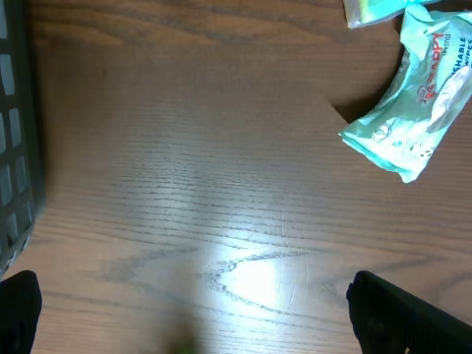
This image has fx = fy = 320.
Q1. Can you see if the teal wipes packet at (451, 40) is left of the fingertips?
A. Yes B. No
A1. B

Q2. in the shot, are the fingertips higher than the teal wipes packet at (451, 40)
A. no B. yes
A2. A

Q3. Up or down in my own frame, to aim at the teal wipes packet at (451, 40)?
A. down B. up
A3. B

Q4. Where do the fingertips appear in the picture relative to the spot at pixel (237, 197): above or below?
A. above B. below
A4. B

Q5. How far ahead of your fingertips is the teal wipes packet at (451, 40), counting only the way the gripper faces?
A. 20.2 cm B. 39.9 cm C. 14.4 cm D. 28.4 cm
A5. C

